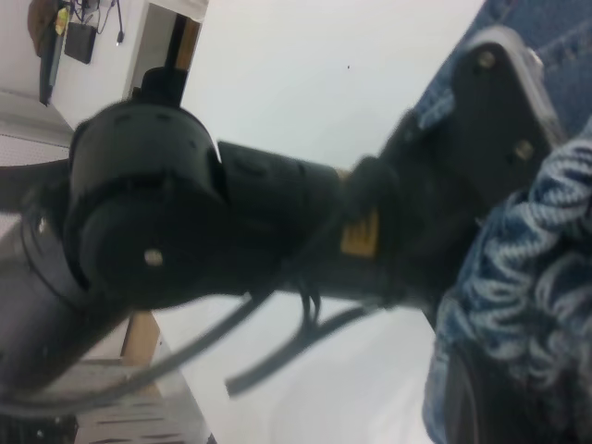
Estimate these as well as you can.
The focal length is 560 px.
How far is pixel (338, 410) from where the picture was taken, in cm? Around 48.5 centimetres.
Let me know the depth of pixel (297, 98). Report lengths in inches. Around 23.3 inches.
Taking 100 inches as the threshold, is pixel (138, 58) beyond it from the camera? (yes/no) No.
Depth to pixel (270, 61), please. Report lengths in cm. Around 64.8 centimetres.
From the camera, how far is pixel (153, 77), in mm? Around 2498 millimetres.
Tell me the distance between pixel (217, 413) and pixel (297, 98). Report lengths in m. Around 0.365 metres.
